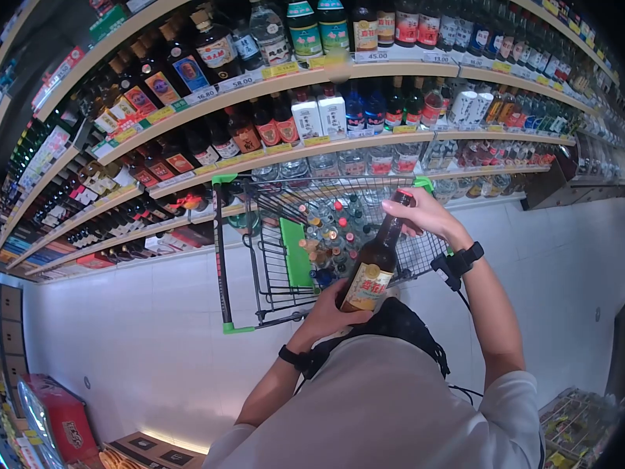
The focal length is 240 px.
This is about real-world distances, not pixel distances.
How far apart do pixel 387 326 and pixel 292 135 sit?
2.177 ft

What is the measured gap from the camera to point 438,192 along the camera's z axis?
4.316 feet

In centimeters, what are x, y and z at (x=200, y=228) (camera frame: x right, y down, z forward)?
(-70.4, -4.4, 141.4)

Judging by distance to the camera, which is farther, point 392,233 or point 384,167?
point 384,167

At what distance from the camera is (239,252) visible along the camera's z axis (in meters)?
1.521

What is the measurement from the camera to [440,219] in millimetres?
354

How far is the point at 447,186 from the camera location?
130.1 cm

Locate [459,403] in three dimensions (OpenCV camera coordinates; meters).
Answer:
(0.175, 0.191, 0.189)

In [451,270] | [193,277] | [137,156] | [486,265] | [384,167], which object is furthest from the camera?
[193,277]

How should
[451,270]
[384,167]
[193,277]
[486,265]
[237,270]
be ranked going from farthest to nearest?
[193,277]
[237,270]
[384,167]
[451,270]
[486,265]

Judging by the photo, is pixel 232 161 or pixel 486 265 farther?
pixel 232 161

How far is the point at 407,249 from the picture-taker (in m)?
1.075

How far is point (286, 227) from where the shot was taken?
93.6 centimetres

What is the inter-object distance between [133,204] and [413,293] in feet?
5.674

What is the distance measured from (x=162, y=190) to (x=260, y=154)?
0.493 meters

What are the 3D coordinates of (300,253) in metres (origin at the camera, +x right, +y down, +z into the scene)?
(-0.045, 0.073, 0.948)

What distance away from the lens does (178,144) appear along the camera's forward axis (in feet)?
2.384

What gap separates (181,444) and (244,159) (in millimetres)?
2347

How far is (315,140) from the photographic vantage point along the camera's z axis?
0.807 meters

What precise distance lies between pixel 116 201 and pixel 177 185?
412 millimetres

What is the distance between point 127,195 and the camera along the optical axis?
0.897 meters

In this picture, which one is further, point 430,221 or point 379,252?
point 379,252

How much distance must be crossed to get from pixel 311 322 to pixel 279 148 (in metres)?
0.617
